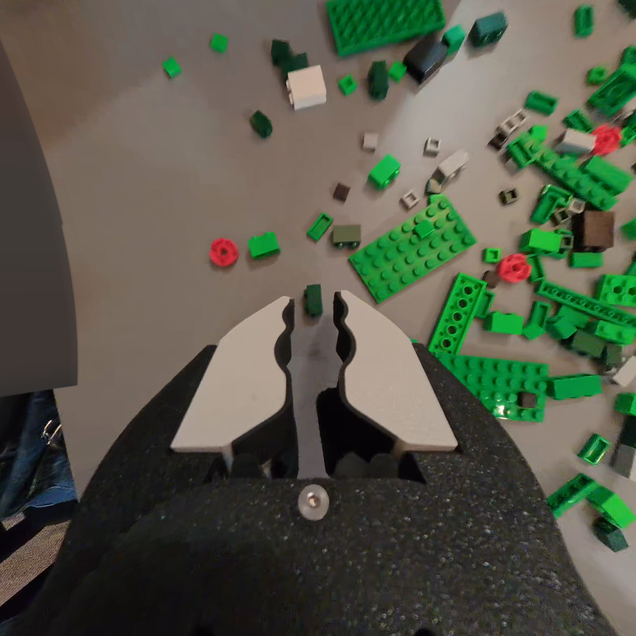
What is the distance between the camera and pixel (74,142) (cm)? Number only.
16.3
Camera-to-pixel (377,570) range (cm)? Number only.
4.2
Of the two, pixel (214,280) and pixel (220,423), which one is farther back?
pixel (214,280)
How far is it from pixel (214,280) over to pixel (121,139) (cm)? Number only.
10.5
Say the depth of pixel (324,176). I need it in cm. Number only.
15.9
